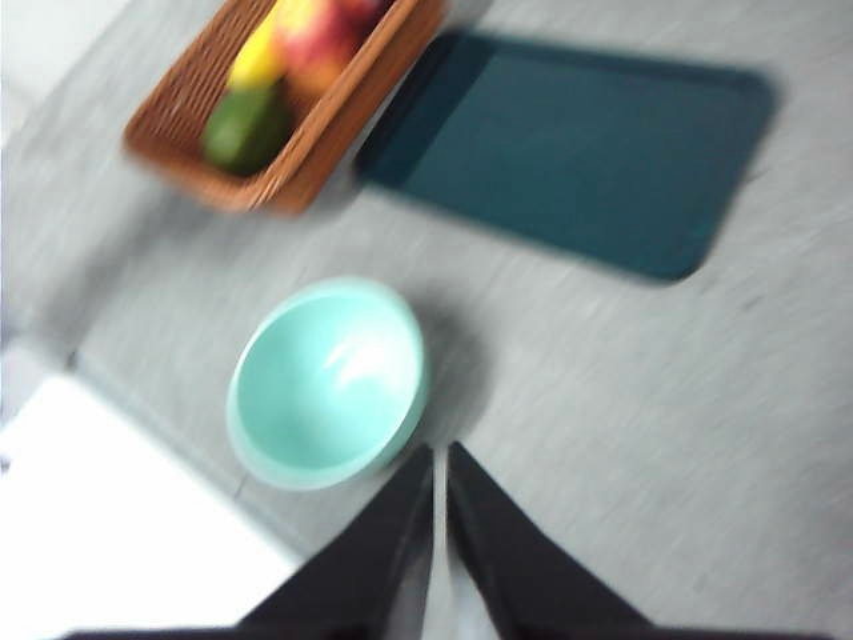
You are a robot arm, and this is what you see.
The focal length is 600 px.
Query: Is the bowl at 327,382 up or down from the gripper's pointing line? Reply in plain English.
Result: It's down.
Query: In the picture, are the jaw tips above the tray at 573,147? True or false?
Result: False.
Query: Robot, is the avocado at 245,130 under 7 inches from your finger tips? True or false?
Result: False.
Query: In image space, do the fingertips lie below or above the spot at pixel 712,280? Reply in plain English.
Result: In the shot, the fingertips are below the spot at pixel 712,280.
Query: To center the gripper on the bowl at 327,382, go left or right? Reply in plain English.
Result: Left, that's it.
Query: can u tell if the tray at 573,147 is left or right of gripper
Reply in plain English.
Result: Right, judging by the image.
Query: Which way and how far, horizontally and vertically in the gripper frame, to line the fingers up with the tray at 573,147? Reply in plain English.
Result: It's 3.7 inches right and 1.3 inches up in the gripper's frame.
